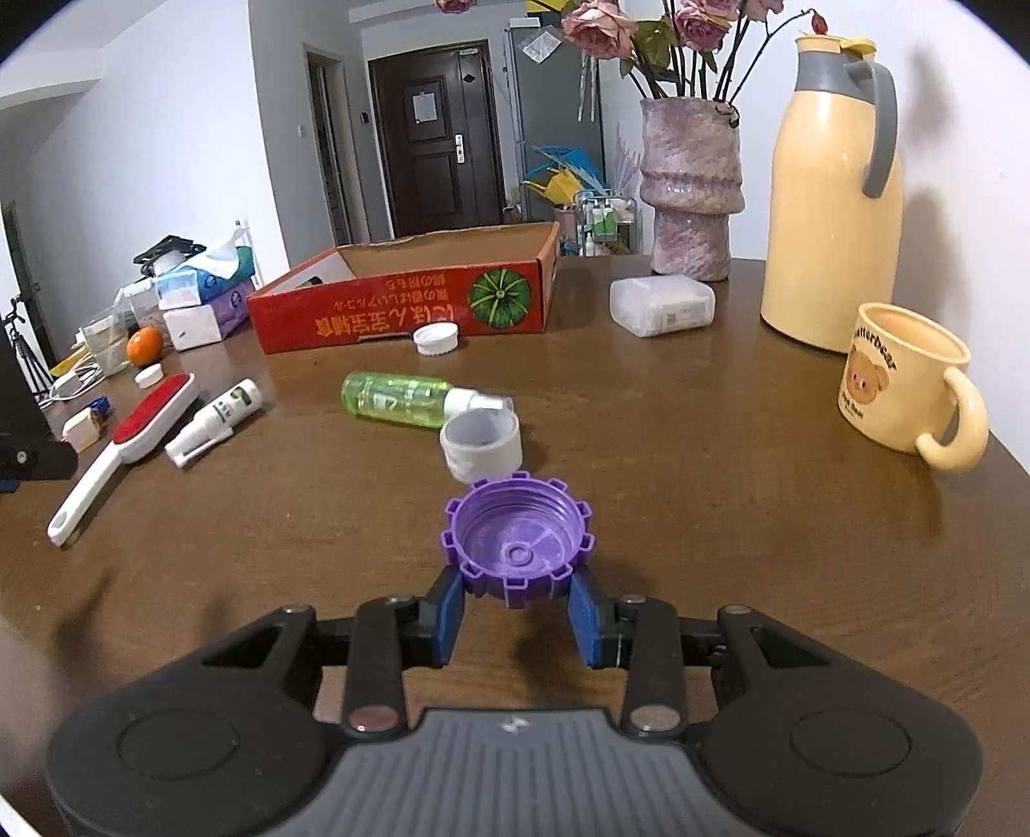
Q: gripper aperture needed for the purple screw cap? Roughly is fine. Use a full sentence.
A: A gripper closing on the purple screw cap needs an opening of about 5 cm.
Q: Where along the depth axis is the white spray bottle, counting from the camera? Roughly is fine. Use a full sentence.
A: The distance from the camera to the white spray bottle comes out to 34 cm.
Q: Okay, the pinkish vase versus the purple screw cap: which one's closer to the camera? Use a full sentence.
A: Looking at the pinkish vase and the purple screw cap, the camera sits closer to the purple screw cap.
